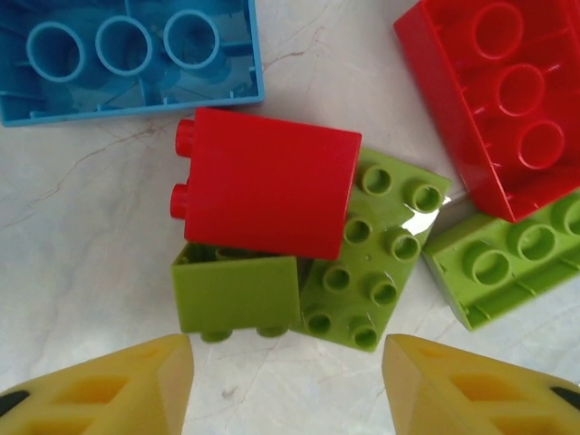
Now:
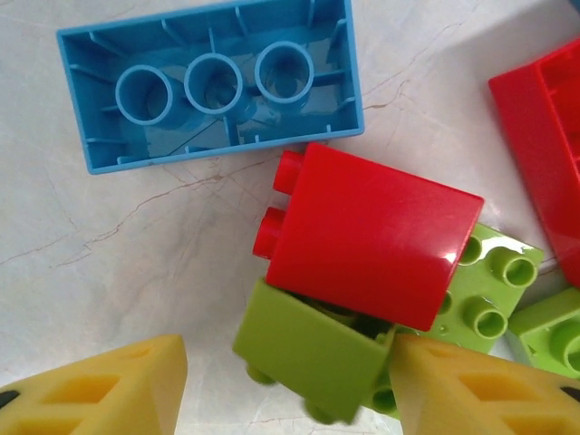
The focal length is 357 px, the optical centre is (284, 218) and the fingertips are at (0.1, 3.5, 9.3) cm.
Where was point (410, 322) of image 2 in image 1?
[318, 254]
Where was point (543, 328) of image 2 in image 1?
[452, 248]
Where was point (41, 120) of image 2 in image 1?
out of view
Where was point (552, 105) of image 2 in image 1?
[438, 40]
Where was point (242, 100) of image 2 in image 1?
[155, 63]
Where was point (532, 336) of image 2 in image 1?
[443, 256]
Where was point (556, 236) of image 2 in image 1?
[461, 165]
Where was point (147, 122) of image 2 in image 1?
[60, 79]
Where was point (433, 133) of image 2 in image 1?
[349, 77]
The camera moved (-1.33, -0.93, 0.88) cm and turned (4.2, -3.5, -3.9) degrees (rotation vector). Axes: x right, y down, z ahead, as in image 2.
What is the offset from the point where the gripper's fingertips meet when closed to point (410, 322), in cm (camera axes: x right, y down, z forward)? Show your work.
Same point in image 1: (318, 254)
Lens distortion: small
Without the rotation = (318, 254) rotated by (-4.2, 3.5, 3.9) degrees = (337, 284)
Disparity in x = 337 - 410 = -73 px
Pixels from centre = 337 - 284 = 53 px
Depth = (focal length · move right - pixels from centre · move ahead) / disparity = (357 · (-1.33) - 53 · 0.88) / (-73) = (-474.81 - 46.64) / (-73) = -521.45 / (-73) = 7.1 cm
Right of the camera = (x - centre x) · depth / focal length = (410 - 284) · 7.1 / 357 = 2.5 cm
Down from the camera = (y - centre y) · depth / focal length = (322 - 218) · 7.1 / 357 = 2.1 cm
From the fingertips = (right, down, depth) - fingertips = (2.5, 2.1, 7.1) - (0.1, 3.5, 9.3) = (2.4, -1.4, -2.2) cm
If I closed now, would that point be between the fingertips? no
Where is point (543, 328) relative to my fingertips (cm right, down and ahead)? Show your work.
Same point in image 1: (452, 248)
Lens distortion: small
Without the rotation = (452, 248) rotated by (-4.2, 3.5, 3.9) degrees = (478, 289)
Disparity in x = 478 - 543 = -65 px
Pixels from centre = 478 - 284 = 194 px
Depth = (focal length · move right - pixels from centre · move ahead) / disparity = (357 · (-1.33) - 194 · 0.88) / (-65) = (-474.81 - 170.72) / (-65) = -645.53 / (-65) = 9.9 cm
Right of the camera = (x - centre x) · depth / focal length = (543 - 284) · 9.9 / 357 = 7.2 cm
Down from the camera = (y - centre y) · depth / focal length = (328 - 218) · 9.9 / 357 = 3.1 cm
From the fingertips = (right, down, depth) - fingertips = (7.2, 3.1, 9.9) - (0.1, 3.5, 9.3) = (7.1, -0.4, 0.6) cm
If I closed now, would that point be between the fingertips? no
